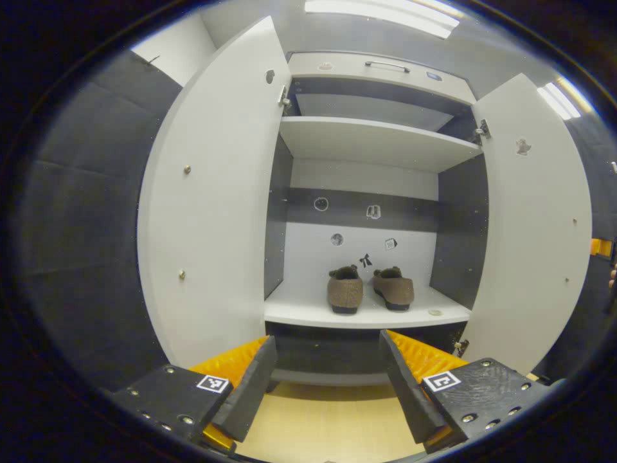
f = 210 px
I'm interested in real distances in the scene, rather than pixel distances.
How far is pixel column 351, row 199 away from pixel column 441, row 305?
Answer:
About 43.2 cm.
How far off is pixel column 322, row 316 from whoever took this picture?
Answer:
The depth is 40.4 cm.
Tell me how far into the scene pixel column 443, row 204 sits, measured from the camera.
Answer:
Roughly 55.8 cm.
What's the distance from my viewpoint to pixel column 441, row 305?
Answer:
It's 42.5 cm away.
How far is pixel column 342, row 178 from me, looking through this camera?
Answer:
59.3 cm from the camera.
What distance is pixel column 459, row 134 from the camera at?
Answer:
I'd estimate 41.6 cm.
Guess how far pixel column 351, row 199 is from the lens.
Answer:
Pixel column 351, row 199 sits about 59.3 cm away.
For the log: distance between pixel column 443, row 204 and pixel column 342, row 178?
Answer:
About 34.5 cm apart.
